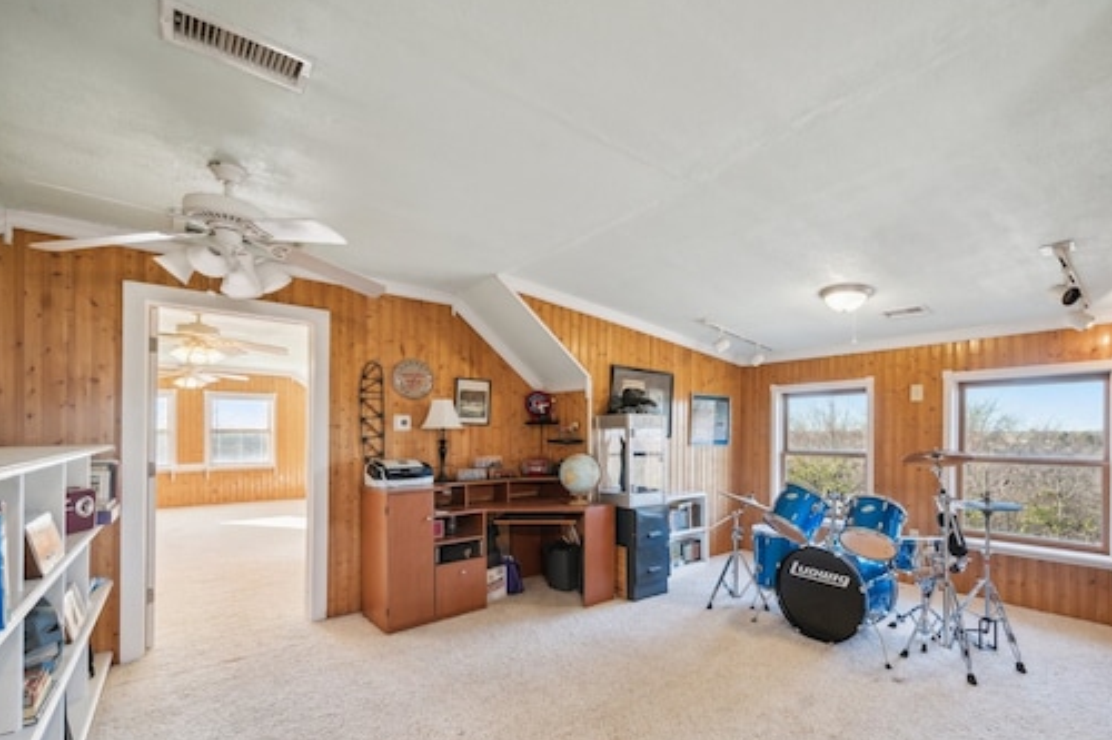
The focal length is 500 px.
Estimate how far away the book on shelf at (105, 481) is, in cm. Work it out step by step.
Endpoints: (105, 458), (105, 504)
Physical size ≈ 24.3 cm
Size in pixels = 504 - 458 = 46 px
Depth = focal length · physical size / size in pixels = 500 · 24.3 / 46 = 264.1 cm
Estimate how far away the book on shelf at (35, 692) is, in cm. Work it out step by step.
Endpoints: (40, 666), (30, 724)
Physical size ≈ 18.5 cm
Size in pixels = √((40 - 30)² + (724 - 666)²) = 59 px
Depth = focal length · physical size / size in pixels = 500 · 18.5 / 59 = 156.8 cm
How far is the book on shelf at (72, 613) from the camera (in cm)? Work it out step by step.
Endpoints: (74, 583), (74, 641)
Physical size ≈ 23.9 cm
Size in pixels = 641 - 583 = 58 px
Depth = focal length · physical size / size in pixels = 500 · 23.9 / 58 = 206.0 cm
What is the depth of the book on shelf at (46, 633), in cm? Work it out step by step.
Endpoints: (42, 598), (42, 664)
Physical size ≈ 24.0 cm
Size in pixels = 664 - 598 = 66 px
Depth = focal length · physical size / size in pixels = 500 · 24.0 / 66 = 181.8 cm
